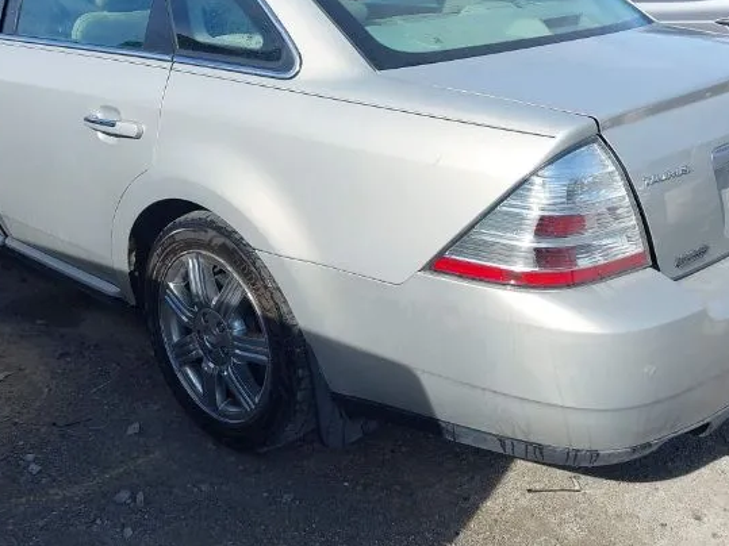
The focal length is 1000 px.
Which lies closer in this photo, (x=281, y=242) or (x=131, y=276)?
(x=281, y=242)

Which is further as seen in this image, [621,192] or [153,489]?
[153,489]

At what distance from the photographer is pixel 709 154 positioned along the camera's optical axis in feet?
8.16

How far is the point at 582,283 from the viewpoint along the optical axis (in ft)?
7.51

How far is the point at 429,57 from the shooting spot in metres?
2.71

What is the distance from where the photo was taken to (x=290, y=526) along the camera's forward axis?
9.40 feet

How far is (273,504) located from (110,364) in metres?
1.13

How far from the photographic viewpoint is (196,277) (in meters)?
3.05

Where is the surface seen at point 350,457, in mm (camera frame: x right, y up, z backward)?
(-43, -586, -3196)

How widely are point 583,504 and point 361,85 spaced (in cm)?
138

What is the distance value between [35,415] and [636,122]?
224 cm

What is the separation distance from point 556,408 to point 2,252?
2614 mm

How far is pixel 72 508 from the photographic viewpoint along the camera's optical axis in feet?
9.63

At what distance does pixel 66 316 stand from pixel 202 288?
139cm

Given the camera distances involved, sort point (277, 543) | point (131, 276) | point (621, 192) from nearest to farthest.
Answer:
point (621, 192) < point (277, 543) < point (131, 276)

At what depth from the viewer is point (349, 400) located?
2.74 metres

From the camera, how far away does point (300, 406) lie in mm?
2886

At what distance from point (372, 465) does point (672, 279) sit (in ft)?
3.88

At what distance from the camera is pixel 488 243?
2.30 m

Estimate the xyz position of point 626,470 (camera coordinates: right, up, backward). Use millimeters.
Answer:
(806, -608, -3101)

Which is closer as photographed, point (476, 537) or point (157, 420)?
point (476, 537)

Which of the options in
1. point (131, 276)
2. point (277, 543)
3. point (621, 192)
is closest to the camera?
point (621, 192)

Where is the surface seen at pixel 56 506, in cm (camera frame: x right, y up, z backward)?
(-90, -68, -295)
